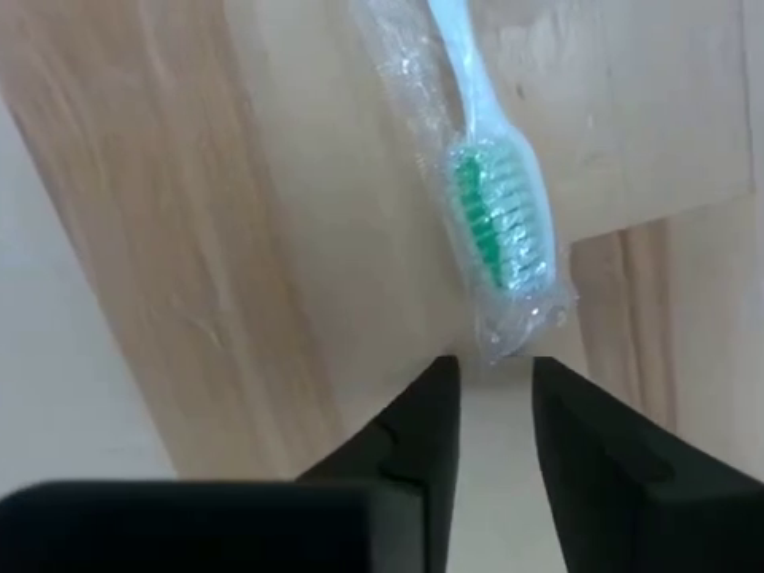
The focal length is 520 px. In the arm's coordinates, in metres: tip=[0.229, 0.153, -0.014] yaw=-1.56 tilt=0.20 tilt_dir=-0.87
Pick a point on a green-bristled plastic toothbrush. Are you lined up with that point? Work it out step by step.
Green-bristled plastic toothbrush: at (486, 191)
Spot straight below the gripper: (496, 376)
Offset right in the picture ≈ -0.004 m
Offset up in the picture ≈ 0.039 m
Picture right, in the arm's axes = (cos(yaw), sin(yaw)) = (cos(-1.56), sin(-1.56)) = (0.011, -1.000)
Picture up, in the arm's axes = (-sin(yaw), cos(yaw)) = (1.000, 0.011)
Move = offset right × picture right + offset up × picture up = -0.004 × (0.011, -1.000) + 0.039 × (1.000, 0.011) = (0.039, 0.004) m
New position = tip + move = (0.229, 0.153) + (0.039, 0.004) = (0.268, 0.157) m
Distance to move = √(0.039² + 0.004²) = 0.039 m
Lined up (within 0.02 m)? 0.039 ≥ 0.02, so no
